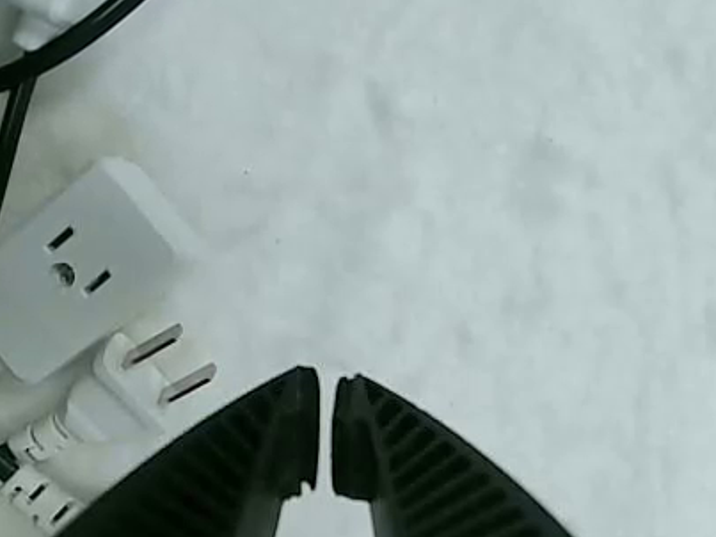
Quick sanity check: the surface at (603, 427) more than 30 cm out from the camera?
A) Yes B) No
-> B
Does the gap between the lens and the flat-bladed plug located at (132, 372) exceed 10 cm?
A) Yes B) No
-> A
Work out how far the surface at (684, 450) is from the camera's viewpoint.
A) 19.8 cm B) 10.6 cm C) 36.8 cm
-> A
